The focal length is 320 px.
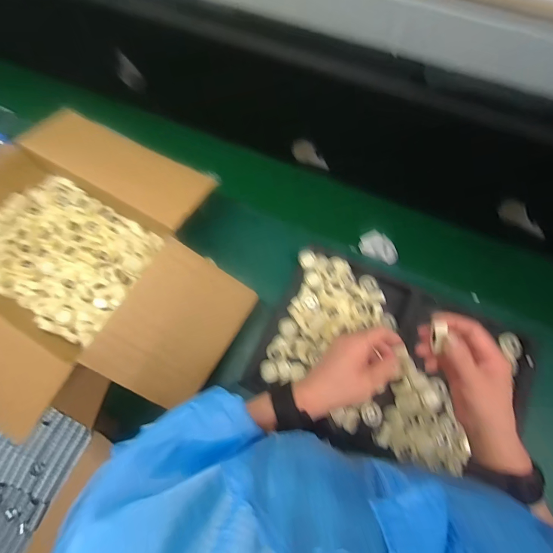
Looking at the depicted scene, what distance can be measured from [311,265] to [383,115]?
19.37 inches

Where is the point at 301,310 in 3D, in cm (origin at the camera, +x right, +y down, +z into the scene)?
(4.2, 5.7, 54.4)

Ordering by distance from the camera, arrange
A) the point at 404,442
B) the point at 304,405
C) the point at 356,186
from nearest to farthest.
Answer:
1. the point at 304,405
2. the point at 404,442
3. the point at 356,186

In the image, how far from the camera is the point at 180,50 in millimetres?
885

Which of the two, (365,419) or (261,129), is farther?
(261,129)

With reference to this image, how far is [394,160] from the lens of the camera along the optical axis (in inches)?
32.44

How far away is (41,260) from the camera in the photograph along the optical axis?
1.835 ft

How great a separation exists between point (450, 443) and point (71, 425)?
691mm

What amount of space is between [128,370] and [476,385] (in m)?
0.44

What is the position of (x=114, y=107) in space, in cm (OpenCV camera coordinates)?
(-44.1, -46.0, 87.7)

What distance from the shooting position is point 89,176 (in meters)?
0.54

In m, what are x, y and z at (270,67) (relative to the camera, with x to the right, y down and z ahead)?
(-0.016, -0.574, 0.887)

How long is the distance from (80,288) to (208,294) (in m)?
0.23

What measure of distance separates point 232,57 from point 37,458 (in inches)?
41.43

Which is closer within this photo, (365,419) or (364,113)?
(365,419)

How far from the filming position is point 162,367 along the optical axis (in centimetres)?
48.3

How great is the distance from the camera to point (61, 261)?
0.56 meters

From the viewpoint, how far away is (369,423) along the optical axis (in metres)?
0.49

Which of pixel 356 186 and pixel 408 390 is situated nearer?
pixel 408 390

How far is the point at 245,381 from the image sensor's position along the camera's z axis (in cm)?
52.0

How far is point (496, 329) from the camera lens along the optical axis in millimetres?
536

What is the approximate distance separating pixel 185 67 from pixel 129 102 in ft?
0.62

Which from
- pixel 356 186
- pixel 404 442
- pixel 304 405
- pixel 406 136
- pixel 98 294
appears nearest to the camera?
pixel 304 405
